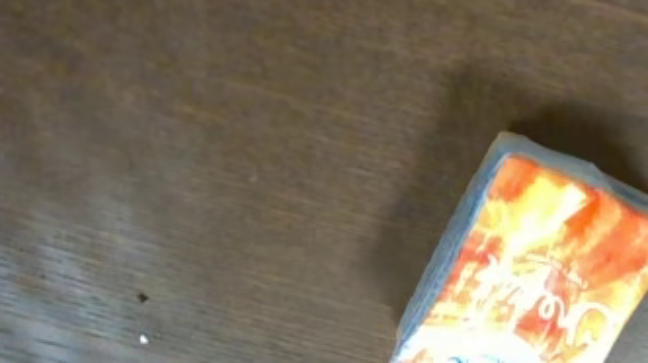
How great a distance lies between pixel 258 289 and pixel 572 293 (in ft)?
0.34

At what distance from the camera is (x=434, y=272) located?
0.18 metres

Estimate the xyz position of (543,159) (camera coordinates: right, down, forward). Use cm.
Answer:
(5.6, -0.6, 15.6)

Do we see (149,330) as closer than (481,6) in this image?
No

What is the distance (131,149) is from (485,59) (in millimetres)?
114

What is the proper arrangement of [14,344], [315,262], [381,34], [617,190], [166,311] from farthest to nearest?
1. [14,344]
2. [166,311]
3. [315,262]
4. [381,34]
5. [617,190]

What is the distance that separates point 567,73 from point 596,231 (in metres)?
0.05

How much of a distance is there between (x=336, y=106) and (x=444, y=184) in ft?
0.13

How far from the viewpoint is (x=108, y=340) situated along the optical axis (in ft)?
0.78

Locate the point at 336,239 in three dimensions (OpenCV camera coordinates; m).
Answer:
(0.005, 0.018, 0.201)

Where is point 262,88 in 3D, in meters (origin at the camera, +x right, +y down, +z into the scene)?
(-0.017, -0.027, 0.195)

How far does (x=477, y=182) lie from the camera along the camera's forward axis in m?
0.17

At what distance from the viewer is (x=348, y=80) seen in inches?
7.36

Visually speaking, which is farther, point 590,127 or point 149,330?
point 149,330

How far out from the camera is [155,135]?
21.0 cm

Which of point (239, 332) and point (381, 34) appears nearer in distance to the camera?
point (381, 34)

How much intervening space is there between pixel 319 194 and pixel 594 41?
0.302 ft

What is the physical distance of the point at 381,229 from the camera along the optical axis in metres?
0.20

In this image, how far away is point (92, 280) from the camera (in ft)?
0.76

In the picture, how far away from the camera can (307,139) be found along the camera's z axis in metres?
0.20

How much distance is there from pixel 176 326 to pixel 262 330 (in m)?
0.03

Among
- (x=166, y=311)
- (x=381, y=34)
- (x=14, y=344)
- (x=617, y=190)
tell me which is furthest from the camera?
(x=14, y=344)

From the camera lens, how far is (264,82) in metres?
0.20
